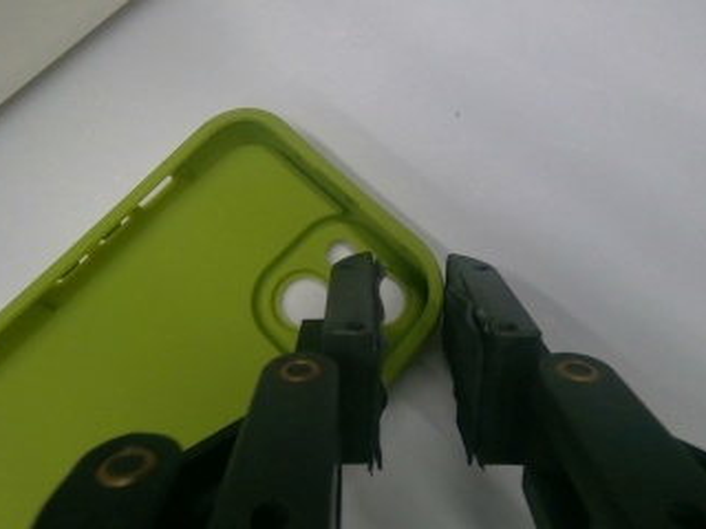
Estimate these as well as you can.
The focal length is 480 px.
In this photo, does the spot at pixel (206, 307) lie less than 300 mm from the point the shot was taken from? Reply YES or NO.
YES

Estimate the camera's range to the green phone case @ (142, 373). [mm] Just the number.
120

What is the distance between the camera and the spot at pixel (548, 474), in mm? Just the number.
66

Can you see whether the spot at pixel (415, 175) or the spot at pixel (113, 490) is farther from the camera?
spot at pixel (415, 175)

What's the depth of the spot at pixel (409, 395) in this frame, in mm? Just the number.
112

What is the depth value of the spot at pixel (113, 353), in mm? Just the number.
122

depth of the spot at pixel (362, 208)
[mm] Just the number.
117

